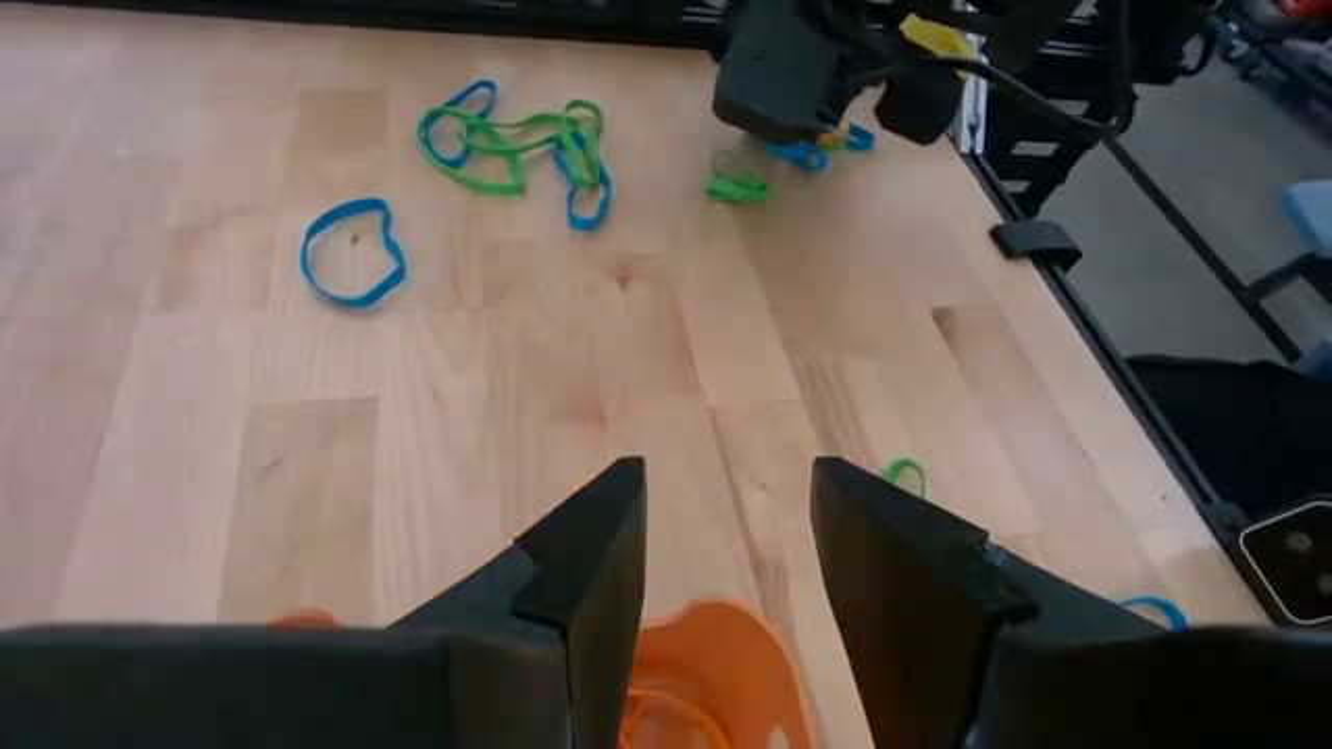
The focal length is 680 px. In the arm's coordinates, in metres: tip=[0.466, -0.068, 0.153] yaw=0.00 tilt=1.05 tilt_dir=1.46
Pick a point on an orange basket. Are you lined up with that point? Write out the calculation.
Orange basket: pixel (698, 677)
Spot straight below the gripper: (621, 723)
Offset right in the picture ≈ 0.022 m
Offset up in the picture ≈ 0.010 m
Picture right, in the arm's axes = (cos(yaw), sin(yaw)) = (cos(0.00), sin(0.00)) = (1.000, 0.000)
Picture up, in the arm's axes = (-sin(yaw), cos(yaw)) = (0.000, 1.000)
Move = offset right * picture right + offset up * picture up = 0.022 * (1.000, 0.000) + 0.010 * (0.000, 1.000) = (0.022, 0.010) m
New position = tip + move = (0.466, -0.068) + (0.022, 0.010) = (0.488, -0.058) m
Distance to move = sqrt(0.022^2 + 0.010^2) = 0.024 m
Lined up (within 0.02 m)? 0.024 >= 0.02, so no
